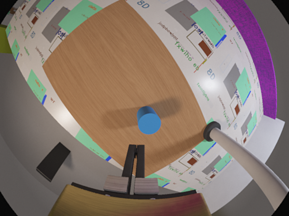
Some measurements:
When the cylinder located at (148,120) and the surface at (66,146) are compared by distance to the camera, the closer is the cylinder located at (148,120).
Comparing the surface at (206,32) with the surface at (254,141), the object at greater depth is the surface at (254,141).
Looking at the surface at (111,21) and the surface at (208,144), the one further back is the surface at (208,144).
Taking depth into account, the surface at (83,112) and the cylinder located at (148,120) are 208 mm apart.
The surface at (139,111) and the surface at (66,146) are 1725 mm apart.
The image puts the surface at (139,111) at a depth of 287 mm.
